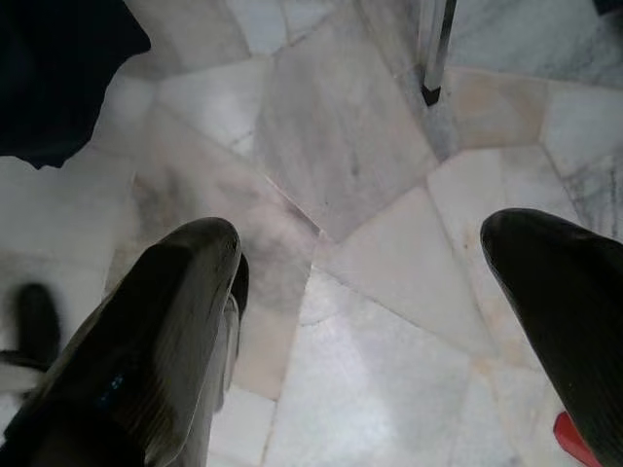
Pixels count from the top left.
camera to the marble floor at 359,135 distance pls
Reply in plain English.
The depth is 65.3cm.
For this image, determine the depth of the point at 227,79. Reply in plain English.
63.7cm, roughly.
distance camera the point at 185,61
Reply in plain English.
Maybe 63.2cm.
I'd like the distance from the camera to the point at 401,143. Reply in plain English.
It's roughly 66.0cm from the lens.
